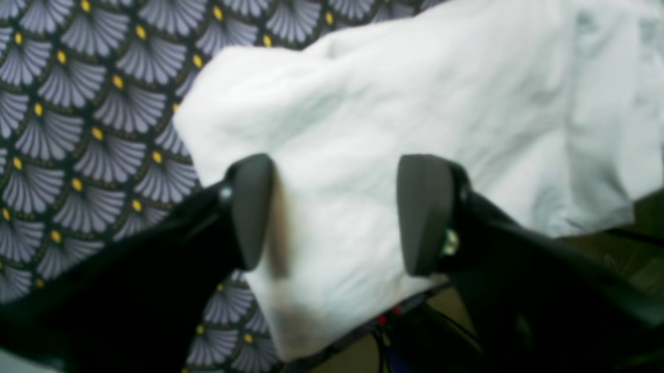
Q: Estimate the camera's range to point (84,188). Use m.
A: about 0.139 metres
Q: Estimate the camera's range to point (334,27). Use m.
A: about 0.159 metres
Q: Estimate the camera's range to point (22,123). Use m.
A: about 0.130 metres
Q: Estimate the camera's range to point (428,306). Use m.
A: about 0.195 metres
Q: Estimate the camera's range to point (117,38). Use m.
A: about 0.136 metres
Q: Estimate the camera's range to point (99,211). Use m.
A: about 0.141 metres
